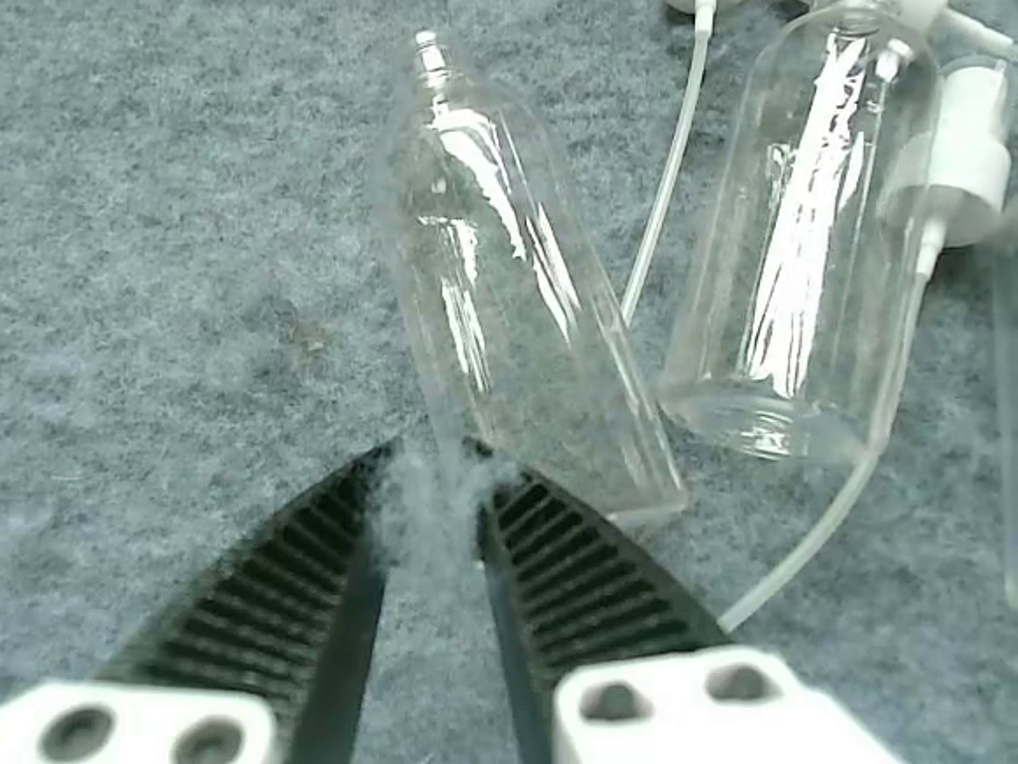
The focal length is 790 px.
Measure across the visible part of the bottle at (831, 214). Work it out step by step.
True size ≈ 4.7 cm
Opposite edges: (720, 185), (924, 239)
Size in pixels = √((924 − 720)² + (239 − 185)²) = 211 px
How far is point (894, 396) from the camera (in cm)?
17.4
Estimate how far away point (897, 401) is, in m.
0.17
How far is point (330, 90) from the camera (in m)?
0.20
